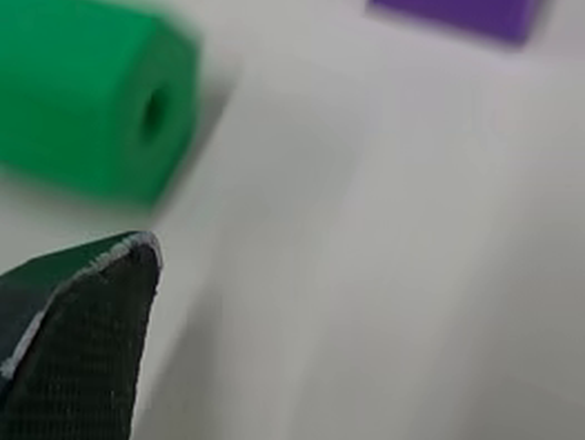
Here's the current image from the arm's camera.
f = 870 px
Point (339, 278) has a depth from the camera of 0.127 metres.
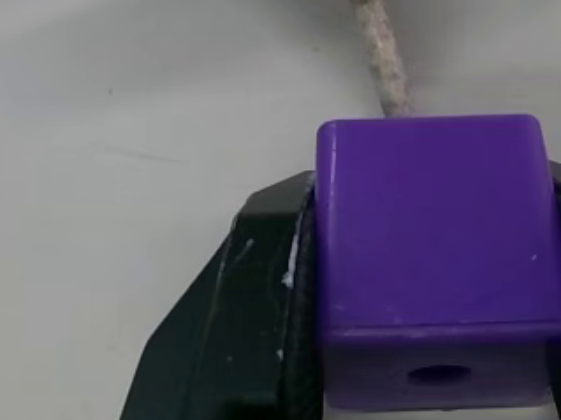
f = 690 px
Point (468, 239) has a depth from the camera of 0.074 metres.
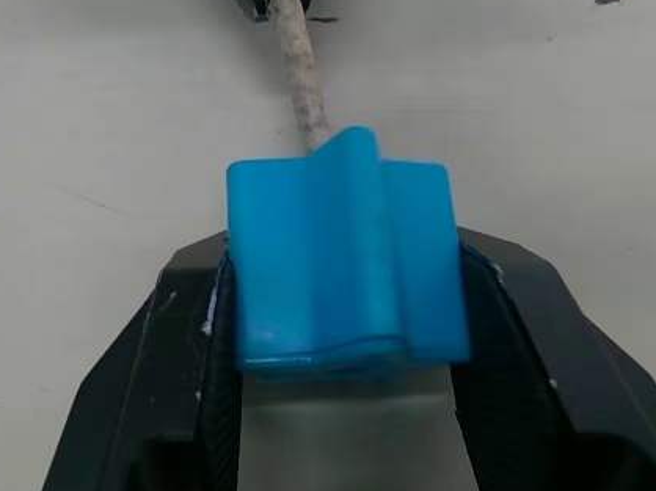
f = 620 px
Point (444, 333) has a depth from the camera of 0.078 metres.
